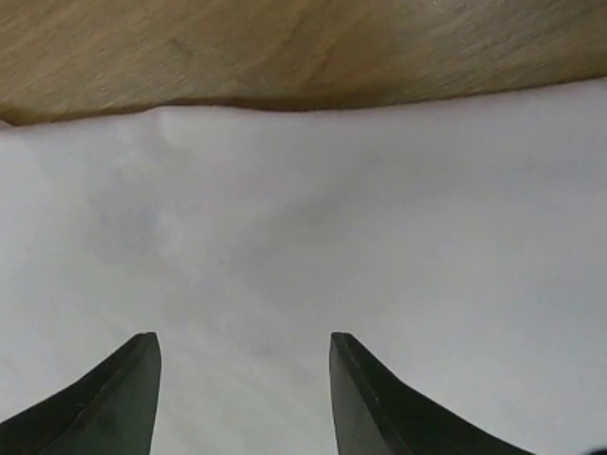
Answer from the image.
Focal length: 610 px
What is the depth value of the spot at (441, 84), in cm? ~19.1 cm
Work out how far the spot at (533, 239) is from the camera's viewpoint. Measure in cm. ~20.2 cm
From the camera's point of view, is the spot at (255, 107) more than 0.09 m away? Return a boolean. true
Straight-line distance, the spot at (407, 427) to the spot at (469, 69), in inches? ~5.2 in
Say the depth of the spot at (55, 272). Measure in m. ~0.215 m
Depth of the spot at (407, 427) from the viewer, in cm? ~8.7 cm
